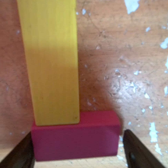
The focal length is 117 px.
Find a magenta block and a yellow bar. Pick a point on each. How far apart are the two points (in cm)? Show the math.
Magenta block: at (75, 136), depth ~ 8.0 cm
Yellow bar: at (50, 45), depth ~ 6.4 cm
Offset across the image ~ 5.7 cm
Depth offset = 8.0 - 6.4 = 1.6 cm
Straight-line distance = sqrt(offset across the image**2 + depth offset**2) = sqrt(5.7**2 + 1.6**2) = 5.9 cm
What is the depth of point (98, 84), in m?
0.086
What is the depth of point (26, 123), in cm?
9.1
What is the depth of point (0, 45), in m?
0.074
